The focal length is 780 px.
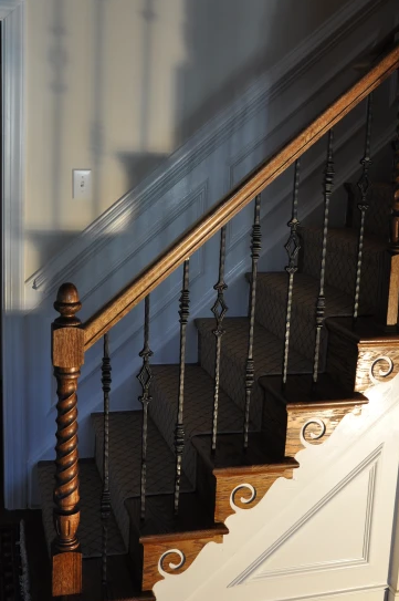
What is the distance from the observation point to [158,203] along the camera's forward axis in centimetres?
351

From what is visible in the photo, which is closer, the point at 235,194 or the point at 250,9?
the point at 235,194

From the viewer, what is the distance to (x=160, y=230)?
11.6 ft

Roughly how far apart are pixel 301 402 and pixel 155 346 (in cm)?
119

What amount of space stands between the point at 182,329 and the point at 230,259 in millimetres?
1231

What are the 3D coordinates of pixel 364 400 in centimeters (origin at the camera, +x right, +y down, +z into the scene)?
(55, 33, 264)

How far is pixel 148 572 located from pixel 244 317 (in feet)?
4.78

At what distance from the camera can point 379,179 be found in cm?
383

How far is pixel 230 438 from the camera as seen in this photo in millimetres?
2776

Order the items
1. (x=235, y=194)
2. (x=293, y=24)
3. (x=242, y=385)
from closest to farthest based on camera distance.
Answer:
(x=235, y=194) < (x=242, y=385) < (x=293, y=24)

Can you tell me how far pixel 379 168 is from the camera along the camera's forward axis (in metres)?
3.80

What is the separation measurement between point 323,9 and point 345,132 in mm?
577

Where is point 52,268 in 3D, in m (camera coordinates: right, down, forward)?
(-0.64, -0.14, 3.43)

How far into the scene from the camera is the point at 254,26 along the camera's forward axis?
3507 millimetres

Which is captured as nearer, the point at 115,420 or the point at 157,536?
the point at 157,536

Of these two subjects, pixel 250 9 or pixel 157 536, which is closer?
pixel 157 536

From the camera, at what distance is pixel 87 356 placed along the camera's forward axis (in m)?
3.55

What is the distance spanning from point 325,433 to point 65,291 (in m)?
1.00

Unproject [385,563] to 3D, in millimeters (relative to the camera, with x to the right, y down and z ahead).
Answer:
(676, 956, 2873)

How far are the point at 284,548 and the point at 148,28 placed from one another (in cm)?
220

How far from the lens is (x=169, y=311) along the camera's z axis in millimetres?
3630

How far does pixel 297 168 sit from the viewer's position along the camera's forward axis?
8.33ft

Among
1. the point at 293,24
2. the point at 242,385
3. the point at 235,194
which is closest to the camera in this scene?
the point at 235,194
